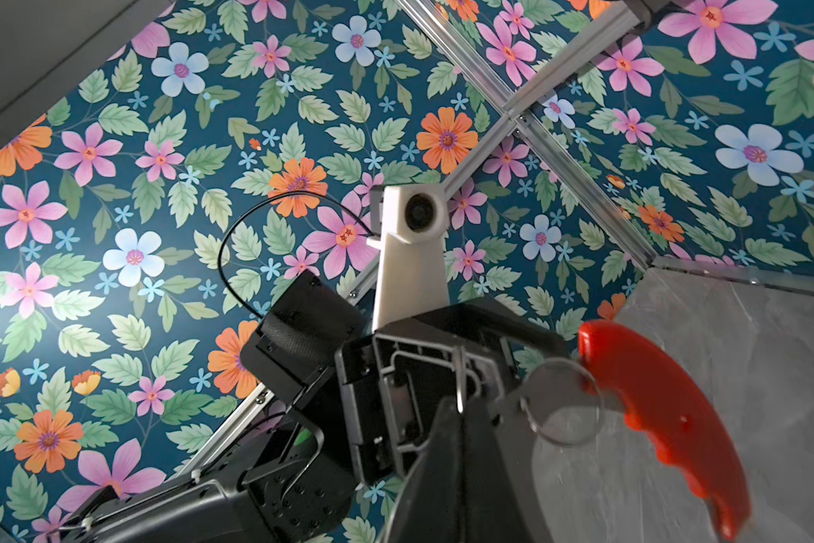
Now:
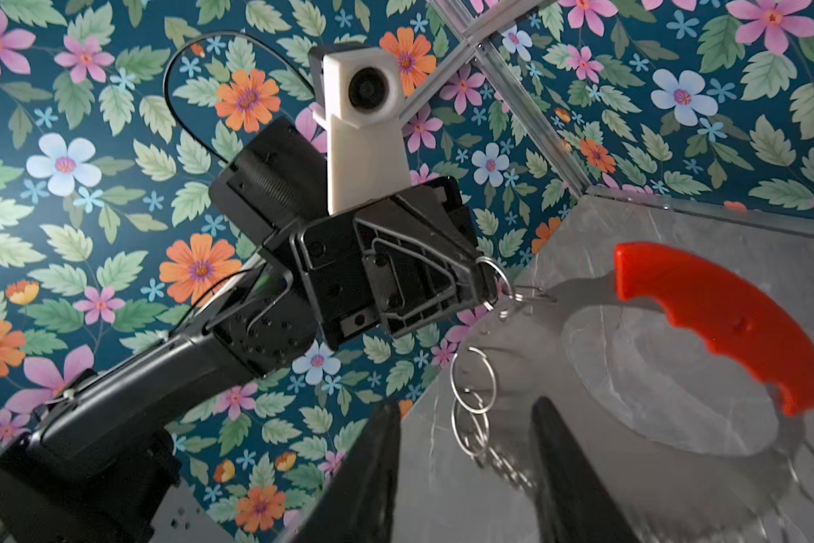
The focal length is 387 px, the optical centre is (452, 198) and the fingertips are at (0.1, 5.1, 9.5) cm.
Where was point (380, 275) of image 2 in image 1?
[397, 398]
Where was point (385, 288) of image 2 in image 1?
[401, 415]
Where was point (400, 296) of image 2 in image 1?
[417, 423]
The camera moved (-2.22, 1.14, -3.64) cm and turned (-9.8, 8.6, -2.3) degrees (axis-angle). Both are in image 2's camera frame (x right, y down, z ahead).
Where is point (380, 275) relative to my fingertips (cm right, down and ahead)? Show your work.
Match in image 1: (397, 398)
Lens distortion: small
Without the rotation = (397, 398) rotated by (9.8, -8.6, 2.3) degrees = (335, 322)
Disparity in y = 322 - 275 = 47 px
Pixels from centre = 322 - 198 = 124 px
Depth = (focal length * move down - pixels from centre * move ahead) / disparity = (387 * 1.14 - 124 * (-3.64)) / 47 = (441.18 - (-451.36)) / 47 = 892.54 / 47 = 19.0 cm
Right of the camera ≈ -3.5 cm
Down from the camera ≈ 3.5 cm
Offset = (right, down, depth) - fingertips = (-3.5, 3.5, 19.0) - (0.1, 5.1, 9.5) = (-3.6, -1.6, 9.5) cm
Between the fingers? no
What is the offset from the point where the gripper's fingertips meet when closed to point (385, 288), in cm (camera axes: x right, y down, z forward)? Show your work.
Match in image 1: (401, 415)
Lens distortion: small
Without the rotation = (401, 415) rotated by (9.8, -8.6, 2.3) degrees = (339, 337)
Disparity in y = 337 - 288 = 49 px
Pixels from centre = 337 - 198 = 139 px
Depth = (focal length * move down - pixels from centre * move ahead) / disparity = (387 * 1.14 - 139 * (-3.64)) / 49 = (441.18 - (-505.96)) / 49 = 947.14 / 49 = 19.3 cm
Right of the camera ≈ -3.3 cm
Down from the camera ≈ 4.2 cm
Offset = (right, down, depth) - fingertips = (-3.3, 4.2, 19.3) - (0.1, 5.1, 9.5) = (-3.4, -0.9, 9.8) cm
Between the fingers? no
